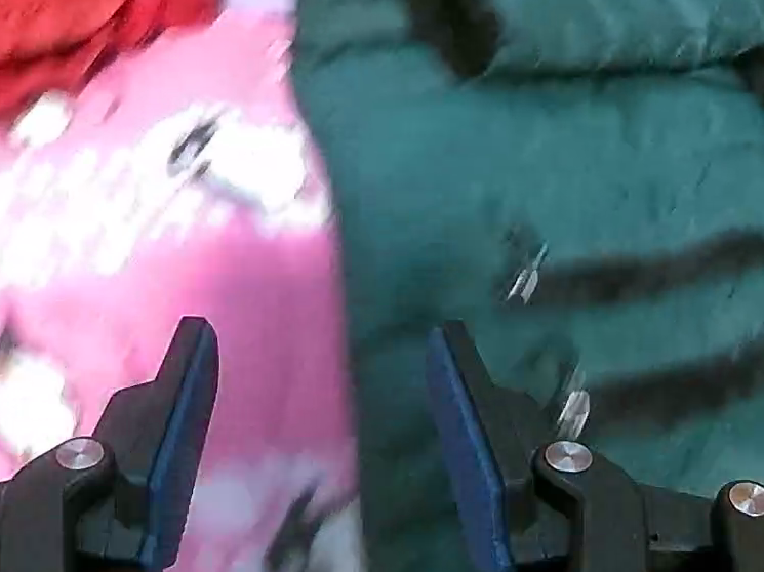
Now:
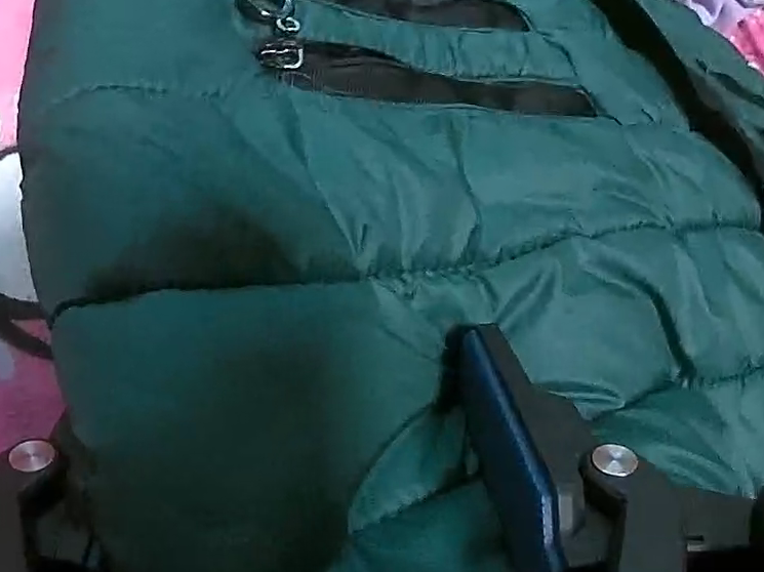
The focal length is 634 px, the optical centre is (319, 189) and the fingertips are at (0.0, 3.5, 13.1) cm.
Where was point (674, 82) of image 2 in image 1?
out of view
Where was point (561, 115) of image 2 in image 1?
out of view
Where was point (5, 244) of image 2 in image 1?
[350, 571]
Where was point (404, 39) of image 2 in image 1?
[663, 334]
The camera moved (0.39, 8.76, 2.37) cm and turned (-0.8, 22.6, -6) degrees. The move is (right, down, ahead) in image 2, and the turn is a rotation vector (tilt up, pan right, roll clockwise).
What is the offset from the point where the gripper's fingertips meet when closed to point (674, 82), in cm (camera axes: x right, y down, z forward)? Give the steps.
In image 1: out of view, so can't triangulate
Depth ≈ 20.6 cm
Right of the camera ≈ 13.1 cm
Down from the camera ≈ -4.0 cm
From the fingertips = (right, down, depth) − fingertips = (13.1, -4.0, 20.6) − (0.0, 3.5, 13.1) = (13.1, -7.5, 7.5) cm
Would the fingertips close on that exact spot? no
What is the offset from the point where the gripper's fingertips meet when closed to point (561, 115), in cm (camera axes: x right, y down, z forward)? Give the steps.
In image 1: out of view, so can't triangulate
Depth ≈ 16.8 cm
Right of the camera ≈ 6.8 cm
Down from the camera ≈ -2.1 cm
From the fingertips = (right, down, depth) − fingertips = (6.8, -2.1, 16.8) − (0.0, 3.5, 13.1) = (6.8, -5.6, 3.7) cm
Would the fingertips close on that exact spot? no
